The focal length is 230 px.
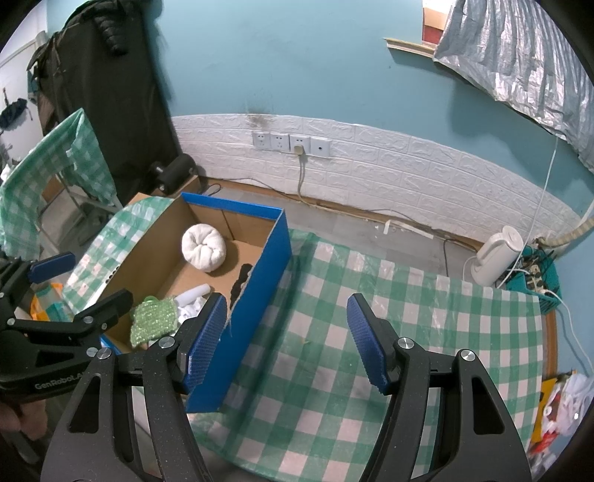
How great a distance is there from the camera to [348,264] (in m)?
0.39

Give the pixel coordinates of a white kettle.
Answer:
[498,256]

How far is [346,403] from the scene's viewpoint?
0.843ft

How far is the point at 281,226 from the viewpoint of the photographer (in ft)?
1.09

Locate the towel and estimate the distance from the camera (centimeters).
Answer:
(203,247), 38.4 centimeters

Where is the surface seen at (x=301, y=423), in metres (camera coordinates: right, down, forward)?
(0.019, 0.250, 0.238)

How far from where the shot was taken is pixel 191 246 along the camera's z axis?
380 millimetres

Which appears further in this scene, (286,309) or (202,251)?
(202,251)

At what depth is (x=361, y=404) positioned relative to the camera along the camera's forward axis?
0.25 metres

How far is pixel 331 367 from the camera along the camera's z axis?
29.2 centimetres

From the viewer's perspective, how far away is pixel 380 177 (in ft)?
2.63

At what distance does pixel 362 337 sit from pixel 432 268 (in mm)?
882

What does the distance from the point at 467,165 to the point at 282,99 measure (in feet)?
2.31

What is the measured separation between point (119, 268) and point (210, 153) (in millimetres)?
914

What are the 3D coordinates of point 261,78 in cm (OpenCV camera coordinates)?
(-9.2, -58.4, 67.7)

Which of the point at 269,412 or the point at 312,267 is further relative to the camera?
the point at 312,267

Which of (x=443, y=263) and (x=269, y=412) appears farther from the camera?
(x=443, y=263)

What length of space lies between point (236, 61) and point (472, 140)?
0.87m

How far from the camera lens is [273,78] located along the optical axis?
0.67m
